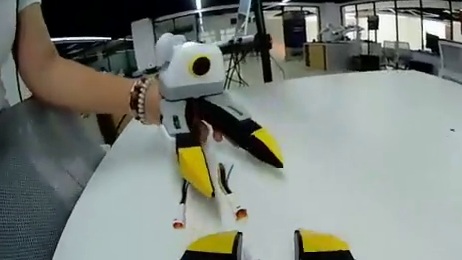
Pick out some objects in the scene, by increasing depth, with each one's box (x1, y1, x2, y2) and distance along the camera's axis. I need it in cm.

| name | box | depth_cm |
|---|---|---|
| white cable connector | [172, 181, 189, 229] | 17.1 |
| white cable connector | [218, 163, 248, 221] | 18.2 |
| black and yellow cable | [218, 162, 234, 195] | 23.8 |
| beaded bracelet | [129, 76, 156, 124] | 25.5 |

